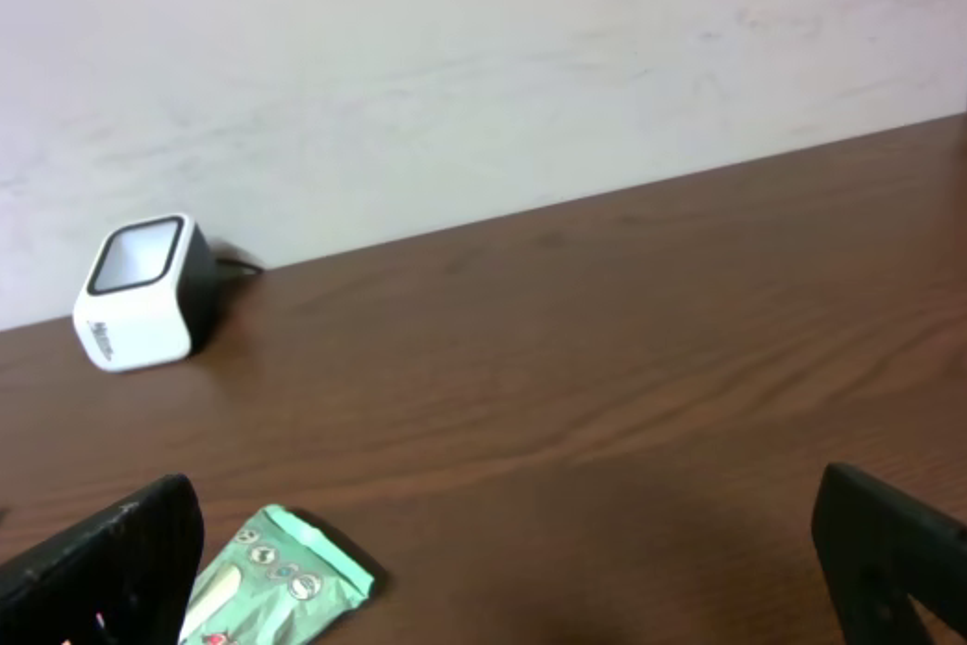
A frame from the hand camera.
Looking at this frame, how far are the fingertips from the white barcode scanner? A rough figure will do. 45 cm.
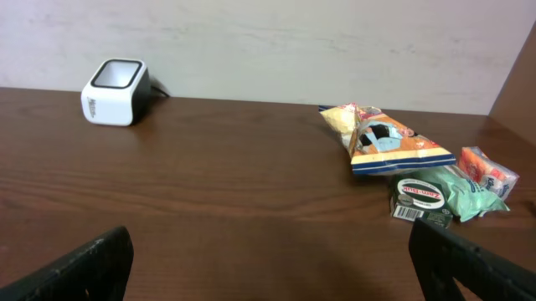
Looking at this frame, how far are the fingertips from the snack bag @ (496, 178)? A rough figure will do. 39 cm.
